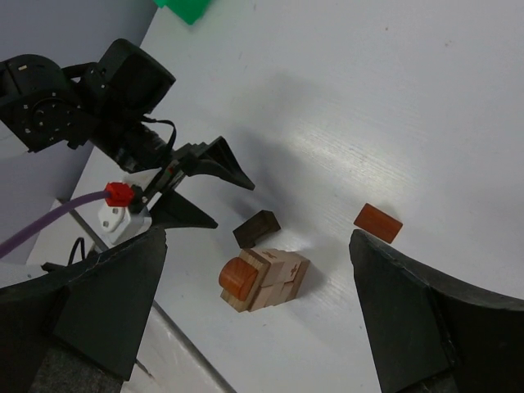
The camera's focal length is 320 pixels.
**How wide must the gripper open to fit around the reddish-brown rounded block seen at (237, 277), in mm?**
About 34 millimeters.

